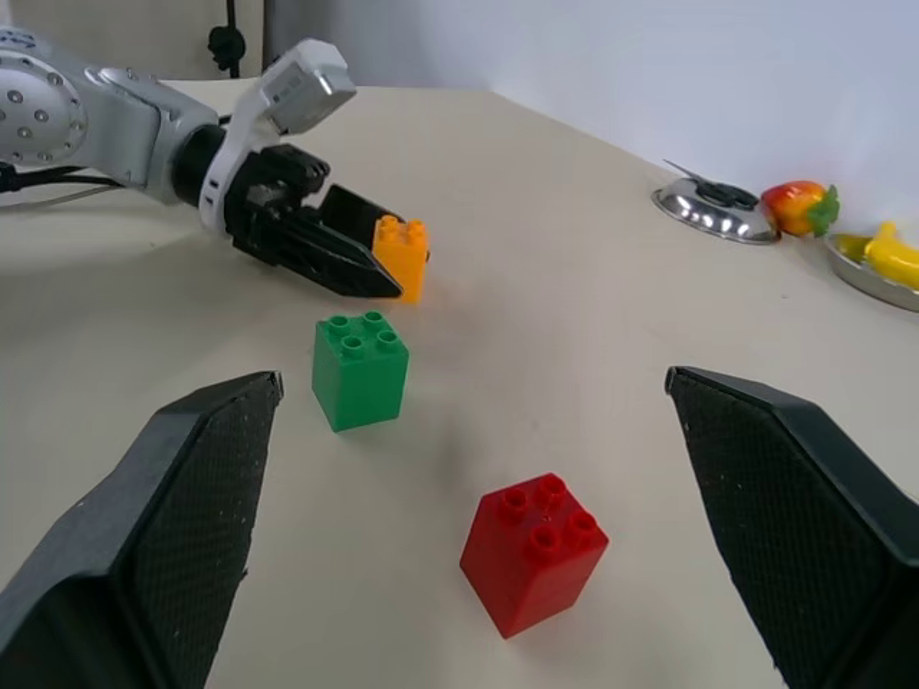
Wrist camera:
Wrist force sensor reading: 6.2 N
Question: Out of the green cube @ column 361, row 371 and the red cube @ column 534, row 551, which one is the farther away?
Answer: green cube

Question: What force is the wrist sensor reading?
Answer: 6.2 N

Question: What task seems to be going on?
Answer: Robot grippers seem to be picking up or arranging toy building blocks on a table.

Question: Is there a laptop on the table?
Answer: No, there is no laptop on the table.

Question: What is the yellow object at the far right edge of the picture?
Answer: It looks like a toy banana.

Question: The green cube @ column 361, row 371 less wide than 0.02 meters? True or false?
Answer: false

